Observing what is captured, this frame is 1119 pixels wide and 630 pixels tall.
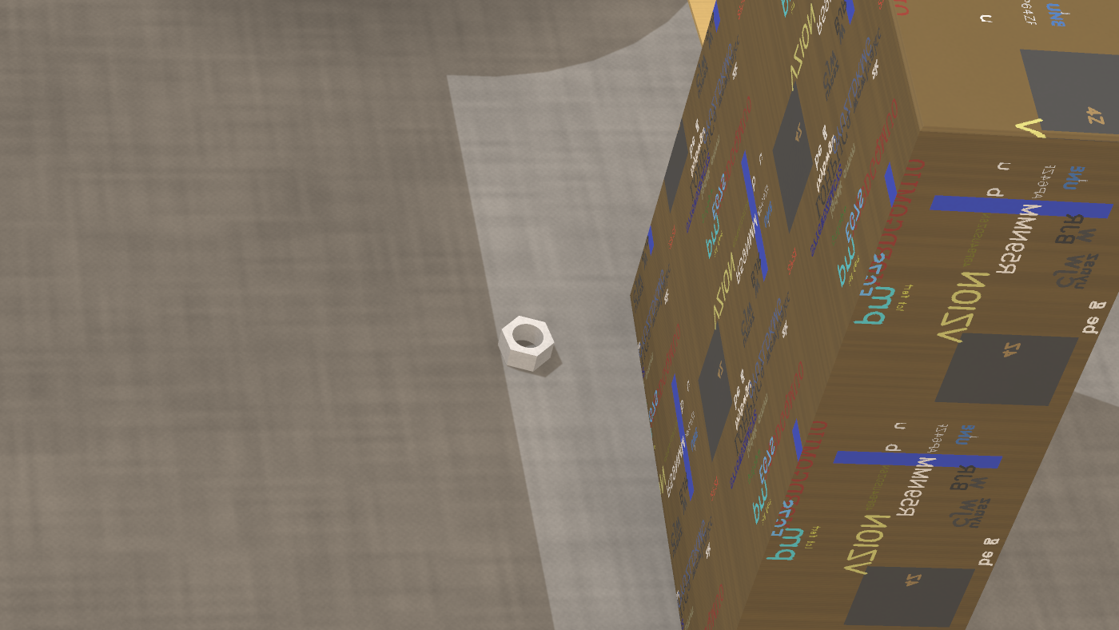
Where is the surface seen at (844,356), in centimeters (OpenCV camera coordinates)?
(6.2, 0.9, 72.6)

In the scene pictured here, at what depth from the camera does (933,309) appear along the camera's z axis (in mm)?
717

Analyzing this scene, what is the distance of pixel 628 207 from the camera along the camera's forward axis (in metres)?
0.952

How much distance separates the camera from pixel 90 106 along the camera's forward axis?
37.04 inches

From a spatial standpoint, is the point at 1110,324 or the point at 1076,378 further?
the point at 1110,324

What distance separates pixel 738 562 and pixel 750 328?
5.6cm

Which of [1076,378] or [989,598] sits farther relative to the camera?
[989,598]

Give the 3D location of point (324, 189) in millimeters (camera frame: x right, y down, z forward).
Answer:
(-66, -35, 936)

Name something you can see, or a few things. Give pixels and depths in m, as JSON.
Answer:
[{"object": "nut", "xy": [530, 334], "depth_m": 0.909}]

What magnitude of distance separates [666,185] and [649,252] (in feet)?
0.080

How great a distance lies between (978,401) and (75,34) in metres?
0.333

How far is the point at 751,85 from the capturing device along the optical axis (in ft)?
2.647

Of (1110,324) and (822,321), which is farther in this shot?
(1110,324)

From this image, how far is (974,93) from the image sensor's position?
0.683m

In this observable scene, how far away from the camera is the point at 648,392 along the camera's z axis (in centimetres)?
90.1

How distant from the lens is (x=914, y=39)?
0.691m

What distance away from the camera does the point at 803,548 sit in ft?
2.553

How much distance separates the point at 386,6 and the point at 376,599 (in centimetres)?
21.9
